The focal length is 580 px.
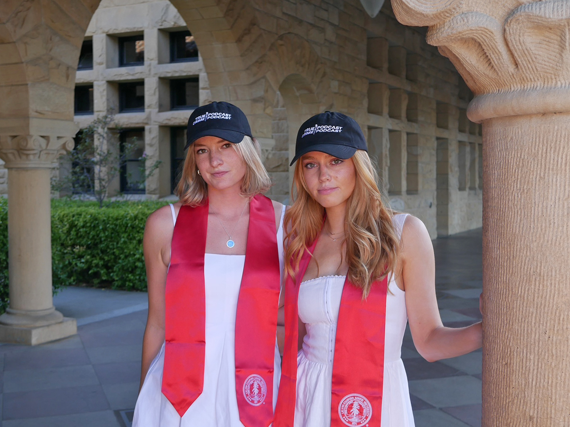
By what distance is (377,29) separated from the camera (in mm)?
10002

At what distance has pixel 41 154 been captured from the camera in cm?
494

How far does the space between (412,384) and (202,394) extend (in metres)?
2.47

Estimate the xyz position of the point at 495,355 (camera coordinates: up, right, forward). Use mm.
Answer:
(-295, 435, 1196)

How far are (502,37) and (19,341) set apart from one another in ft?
16.1

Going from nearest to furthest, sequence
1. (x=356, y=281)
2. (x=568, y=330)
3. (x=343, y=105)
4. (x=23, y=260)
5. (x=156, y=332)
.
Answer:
(x=568, y=330) → (x=356, y=281) → (x=156, y=332) → (x=23, y=260) → (x=343, y=105)

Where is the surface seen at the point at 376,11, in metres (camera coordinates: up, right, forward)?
(2.02, 0.92, 5.82)

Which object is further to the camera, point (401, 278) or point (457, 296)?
point (457, 296)

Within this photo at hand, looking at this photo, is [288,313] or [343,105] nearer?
[288,313]

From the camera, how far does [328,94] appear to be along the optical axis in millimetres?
7955

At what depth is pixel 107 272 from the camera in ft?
24.8

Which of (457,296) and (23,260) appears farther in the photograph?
(457,296)

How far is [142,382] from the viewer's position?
6.61 feet

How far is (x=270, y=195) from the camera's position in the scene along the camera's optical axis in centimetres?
796

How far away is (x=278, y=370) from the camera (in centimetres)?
201

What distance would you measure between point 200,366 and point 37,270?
143 inches

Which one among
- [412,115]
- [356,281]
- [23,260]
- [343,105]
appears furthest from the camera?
[412,115]

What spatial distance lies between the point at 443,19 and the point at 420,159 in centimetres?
1112

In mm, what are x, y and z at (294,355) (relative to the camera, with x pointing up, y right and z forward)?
(-433, 30, 1779)

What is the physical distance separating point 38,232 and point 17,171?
54 cm

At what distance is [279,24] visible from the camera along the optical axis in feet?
21.9

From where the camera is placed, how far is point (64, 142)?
508cm

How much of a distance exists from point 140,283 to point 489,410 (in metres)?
6.40
